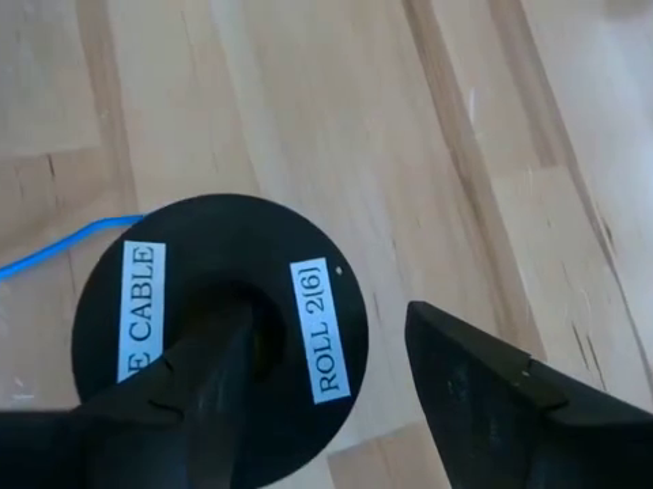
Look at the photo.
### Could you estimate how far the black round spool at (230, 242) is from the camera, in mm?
Roughly 97mm.

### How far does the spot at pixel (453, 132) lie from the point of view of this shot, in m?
Roughly 0.155m from the viewpoint.

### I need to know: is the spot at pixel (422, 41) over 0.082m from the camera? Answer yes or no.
yes

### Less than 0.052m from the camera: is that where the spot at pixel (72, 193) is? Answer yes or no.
no

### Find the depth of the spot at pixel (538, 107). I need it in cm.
Estimated at 16.7cm.

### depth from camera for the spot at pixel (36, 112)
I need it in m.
About 0.116m.

